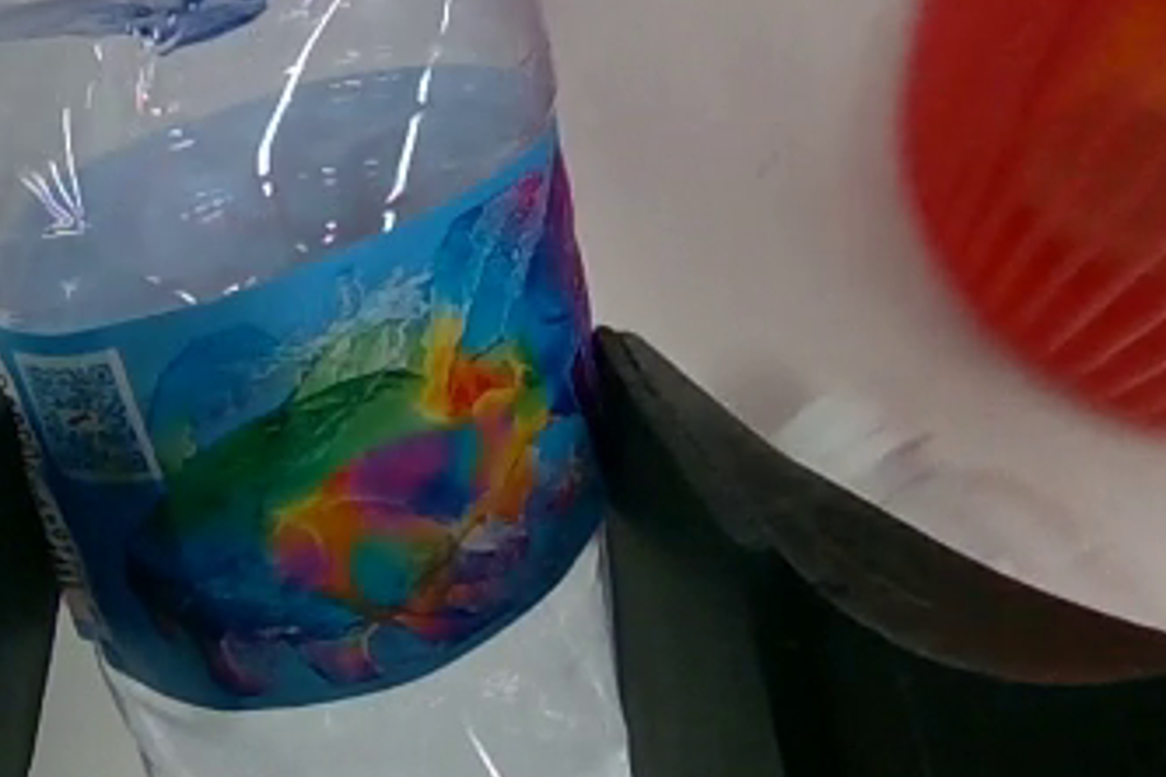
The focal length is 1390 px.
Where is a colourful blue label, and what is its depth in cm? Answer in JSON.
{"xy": [313, 477], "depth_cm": 11.1}
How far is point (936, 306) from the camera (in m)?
0.41
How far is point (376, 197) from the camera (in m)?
0.11
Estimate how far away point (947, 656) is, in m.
0.07
